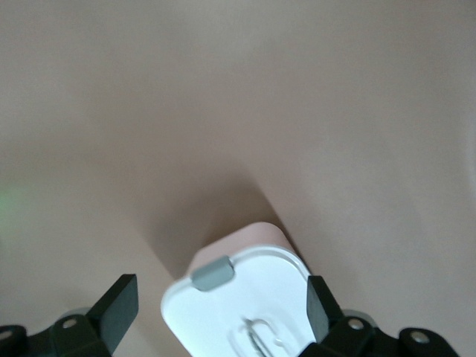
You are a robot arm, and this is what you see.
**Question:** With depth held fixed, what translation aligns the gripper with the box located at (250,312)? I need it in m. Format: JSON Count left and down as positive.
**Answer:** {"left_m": -0.025, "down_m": 0.158}

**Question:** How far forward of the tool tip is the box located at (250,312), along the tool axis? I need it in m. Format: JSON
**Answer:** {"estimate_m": 0.257}

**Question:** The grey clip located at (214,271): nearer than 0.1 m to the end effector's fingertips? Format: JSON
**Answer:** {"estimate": false}

